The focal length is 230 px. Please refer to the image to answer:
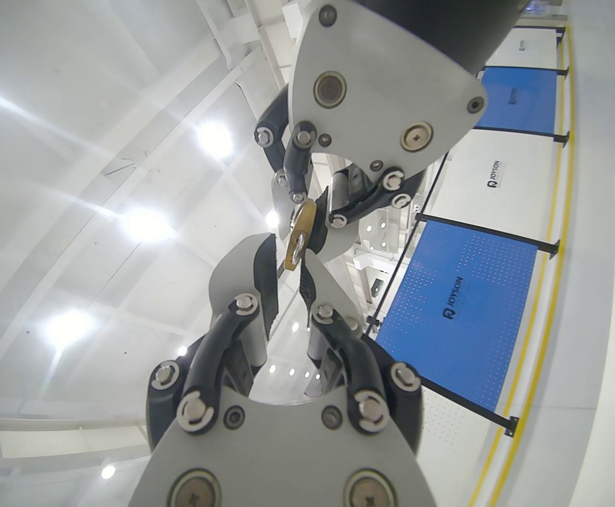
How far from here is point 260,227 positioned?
9.926 meters

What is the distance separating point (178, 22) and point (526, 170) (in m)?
8.462

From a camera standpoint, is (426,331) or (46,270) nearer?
(426,331)

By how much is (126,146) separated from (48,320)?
520.0 centimetres

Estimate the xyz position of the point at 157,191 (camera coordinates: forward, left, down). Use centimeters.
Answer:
(705.6, 415.4, -201.3)

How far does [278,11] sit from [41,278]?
9.118 m

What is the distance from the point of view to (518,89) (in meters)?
2.680

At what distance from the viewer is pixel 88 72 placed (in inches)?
194.85

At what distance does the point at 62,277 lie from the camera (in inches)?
229.35

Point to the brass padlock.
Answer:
(299,235)

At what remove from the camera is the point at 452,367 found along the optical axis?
168.3cm

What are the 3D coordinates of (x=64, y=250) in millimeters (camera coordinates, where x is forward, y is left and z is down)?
(5733, 5979, -143)

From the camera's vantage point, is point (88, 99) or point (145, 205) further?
point (145, 205)

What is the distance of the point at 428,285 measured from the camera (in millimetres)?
2025

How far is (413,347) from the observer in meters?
1.838

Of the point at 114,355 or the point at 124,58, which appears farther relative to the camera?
the point at 114,355

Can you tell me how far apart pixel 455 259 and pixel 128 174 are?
805.3 centimetres

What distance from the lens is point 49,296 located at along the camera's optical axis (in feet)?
18.543
